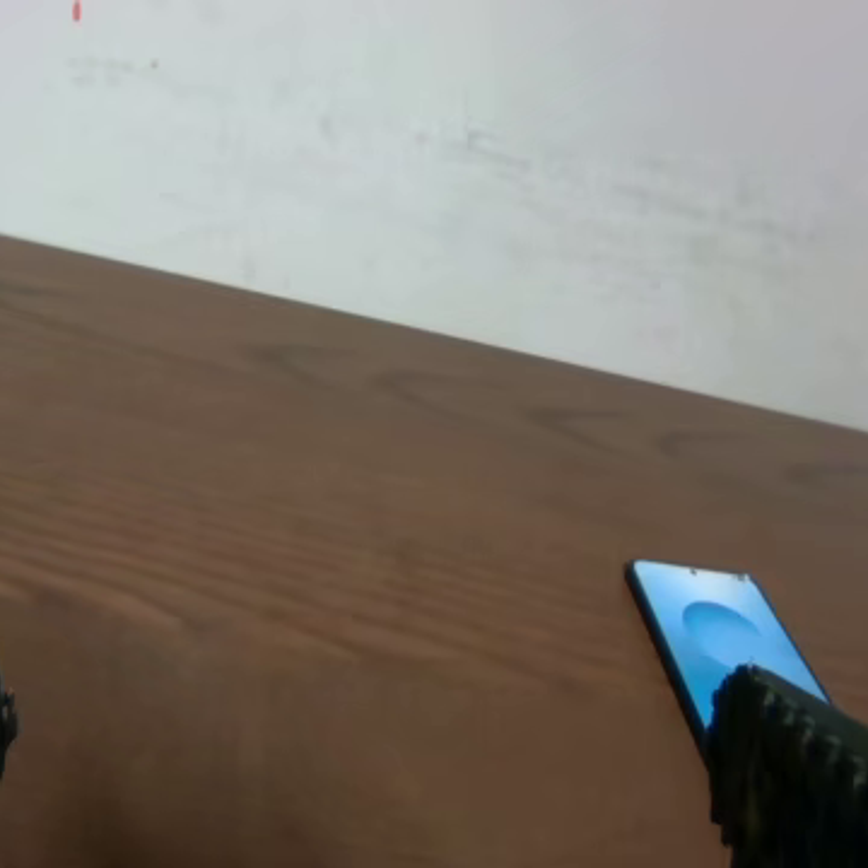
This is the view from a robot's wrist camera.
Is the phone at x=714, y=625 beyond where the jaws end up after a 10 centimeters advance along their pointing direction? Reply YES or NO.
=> YES
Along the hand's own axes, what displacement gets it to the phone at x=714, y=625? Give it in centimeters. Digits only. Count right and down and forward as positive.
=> [17.6, 18.1, 23.2]
